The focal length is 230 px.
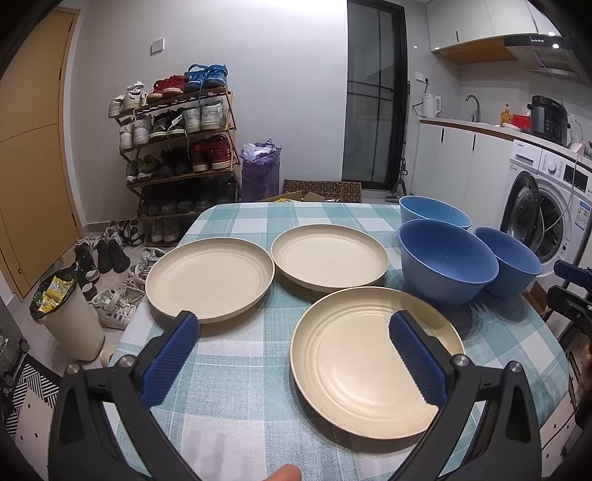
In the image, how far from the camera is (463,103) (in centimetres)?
149.3

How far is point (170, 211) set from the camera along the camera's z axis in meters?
1.11

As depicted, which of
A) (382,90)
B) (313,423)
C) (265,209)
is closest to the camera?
(313,423)

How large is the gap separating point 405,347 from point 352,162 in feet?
6.96

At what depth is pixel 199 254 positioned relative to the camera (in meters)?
0.38

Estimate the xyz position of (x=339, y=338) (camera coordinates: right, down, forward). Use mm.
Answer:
(50, 105, 238)

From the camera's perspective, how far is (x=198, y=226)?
1.649 feet

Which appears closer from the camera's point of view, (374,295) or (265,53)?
(374,295)

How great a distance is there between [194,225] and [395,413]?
1.732 feet

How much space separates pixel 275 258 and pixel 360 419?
26.9cm

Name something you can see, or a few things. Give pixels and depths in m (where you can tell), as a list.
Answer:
- back bowl [433, 212]: 0.467 m
- shoe rack [177, 147]: 1.075 m
- table [236, 370]: 0.207 m
- bin [66, 315]
- washing machine [544, 214]
- far-middle plate [329, 256]: 0.404 m

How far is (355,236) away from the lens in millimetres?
433

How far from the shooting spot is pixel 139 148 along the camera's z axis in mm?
921

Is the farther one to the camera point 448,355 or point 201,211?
point 201,211

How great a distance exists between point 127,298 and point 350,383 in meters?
0.95

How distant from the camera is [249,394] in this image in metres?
0.18

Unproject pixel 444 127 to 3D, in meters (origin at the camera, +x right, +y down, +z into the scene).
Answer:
(1.236, -0.982, 1.389)

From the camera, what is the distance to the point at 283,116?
3.814 ft
